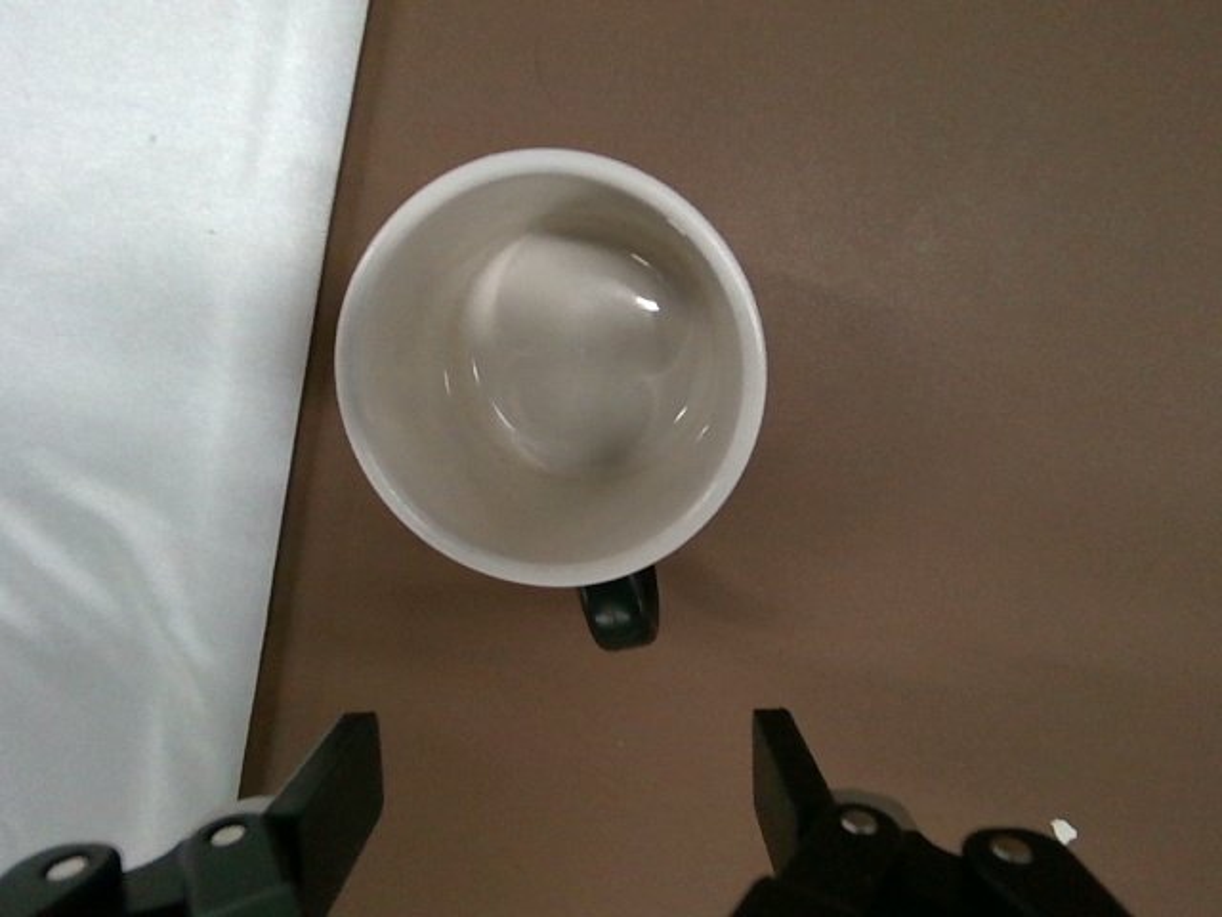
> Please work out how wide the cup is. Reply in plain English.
Around 96 mm, I'd say.
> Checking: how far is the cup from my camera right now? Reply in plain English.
About 245 mm from the camera.
